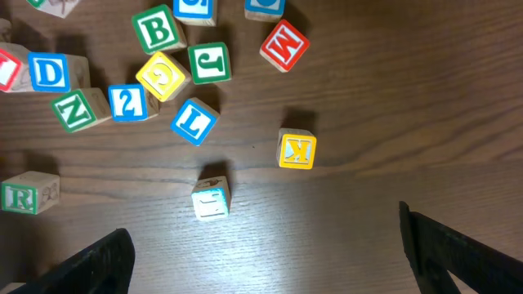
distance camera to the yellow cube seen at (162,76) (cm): 21.6
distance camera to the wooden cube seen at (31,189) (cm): 23.5
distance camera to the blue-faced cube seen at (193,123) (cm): 22.6
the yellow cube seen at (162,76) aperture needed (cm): 3.3
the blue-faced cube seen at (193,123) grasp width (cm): 3.0
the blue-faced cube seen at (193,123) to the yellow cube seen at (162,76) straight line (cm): 4.6
